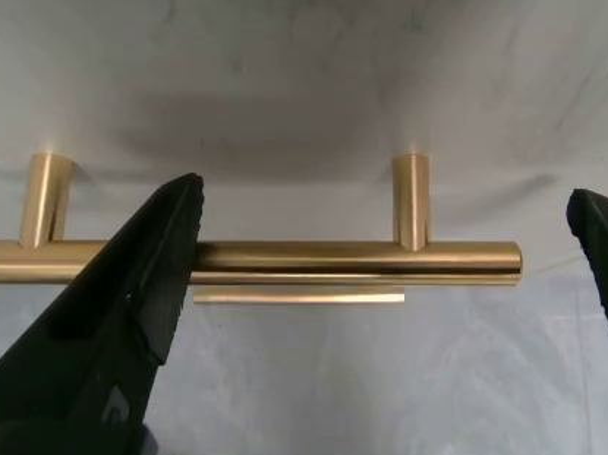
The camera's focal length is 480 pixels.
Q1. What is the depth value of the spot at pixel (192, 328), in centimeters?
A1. The spot at pixel (192, 328) sits about 53.5 centimeters away.

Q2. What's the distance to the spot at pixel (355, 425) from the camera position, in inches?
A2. 19.5 inches or so.

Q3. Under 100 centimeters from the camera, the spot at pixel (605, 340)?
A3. yes

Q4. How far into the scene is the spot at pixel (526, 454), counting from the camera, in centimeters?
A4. Somewhere near 46.9 centimeters.

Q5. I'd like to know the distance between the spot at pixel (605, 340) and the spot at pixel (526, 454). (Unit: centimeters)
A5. Looks like 14.6 centimeters.

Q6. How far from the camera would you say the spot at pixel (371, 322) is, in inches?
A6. Looks like 20.2 inches.

